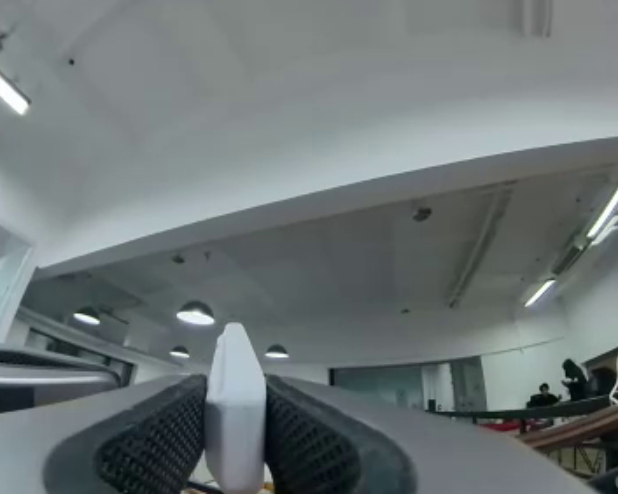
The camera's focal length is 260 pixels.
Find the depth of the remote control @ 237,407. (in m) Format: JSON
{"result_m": 0.12}
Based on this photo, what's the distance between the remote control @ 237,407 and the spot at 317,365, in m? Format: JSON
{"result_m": 7.66}
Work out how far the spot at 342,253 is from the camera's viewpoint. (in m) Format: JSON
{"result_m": 4.85}
